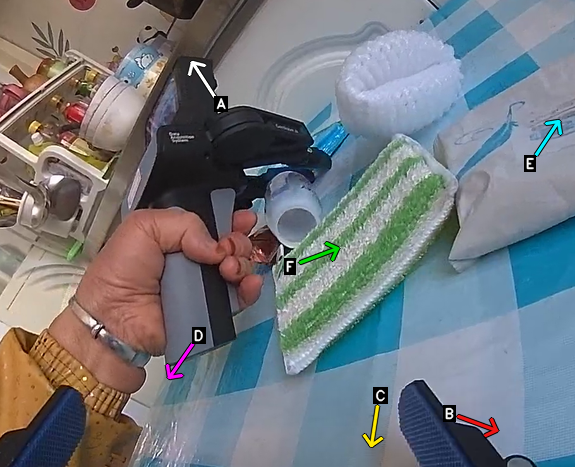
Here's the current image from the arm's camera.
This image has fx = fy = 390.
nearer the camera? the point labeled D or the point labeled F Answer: The point labeled F, by the look of it.
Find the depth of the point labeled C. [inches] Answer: It's 5.4 in away.
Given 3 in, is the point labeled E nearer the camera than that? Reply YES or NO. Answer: NO
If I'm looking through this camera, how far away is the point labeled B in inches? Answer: The depth is 3.9 in.
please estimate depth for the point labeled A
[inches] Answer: Depth: 10.5 in.
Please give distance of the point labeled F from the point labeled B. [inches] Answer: Looks like 5.3 in.
